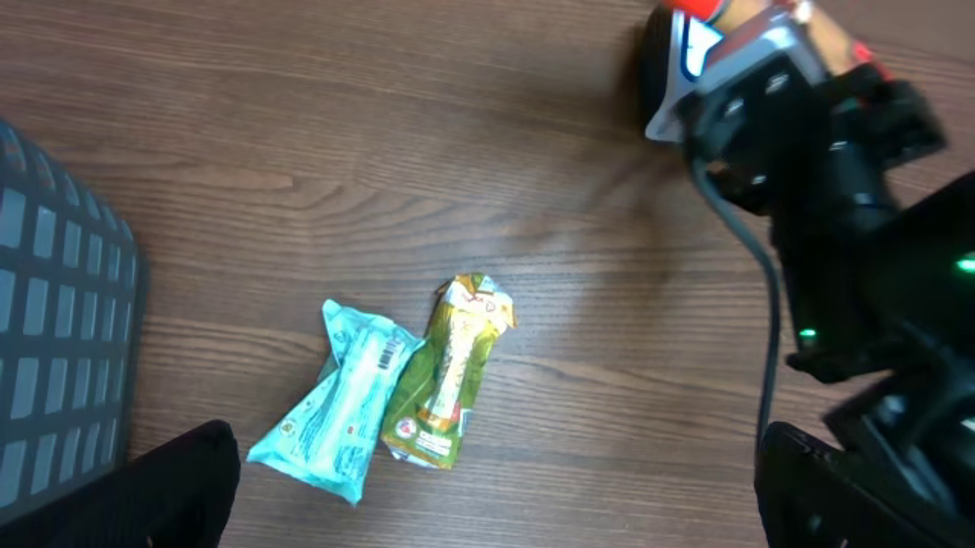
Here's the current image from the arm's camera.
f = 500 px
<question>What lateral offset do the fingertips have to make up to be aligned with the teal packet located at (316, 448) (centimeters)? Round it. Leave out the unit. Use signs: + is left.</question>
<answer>12</answer>
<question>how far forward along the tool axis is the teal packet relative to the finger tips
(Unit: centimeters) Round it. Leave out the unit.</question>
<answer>18</answer>
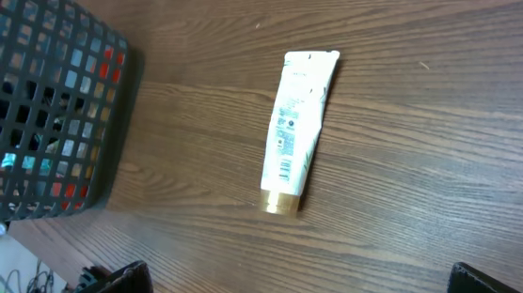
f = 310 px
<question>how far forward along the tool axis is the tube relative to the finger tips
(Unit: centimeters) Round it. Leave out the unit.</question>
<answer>29</answer>
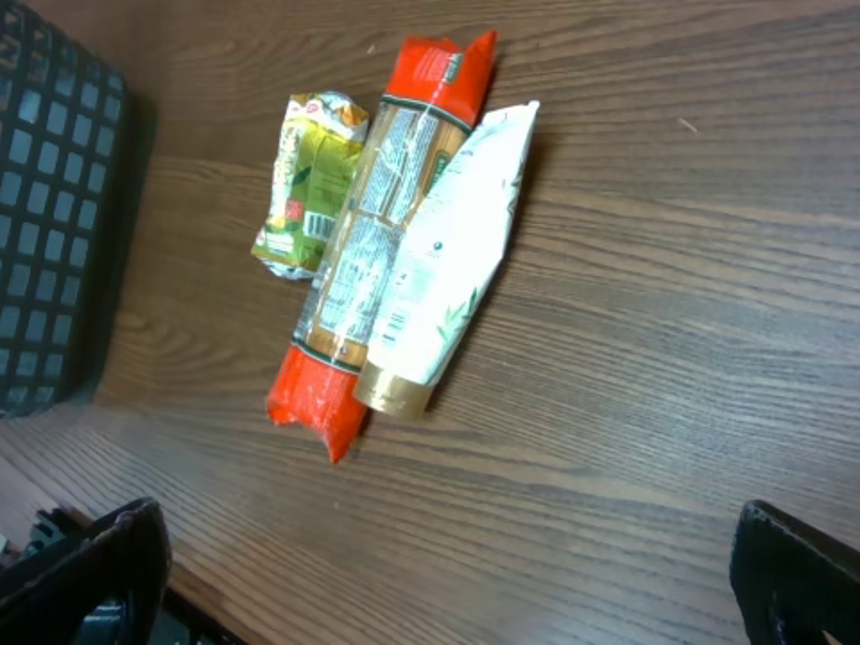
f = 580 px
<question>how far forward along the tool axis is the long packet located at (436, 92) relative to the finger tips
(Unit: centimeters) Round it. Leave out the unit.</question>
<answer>34</answer>
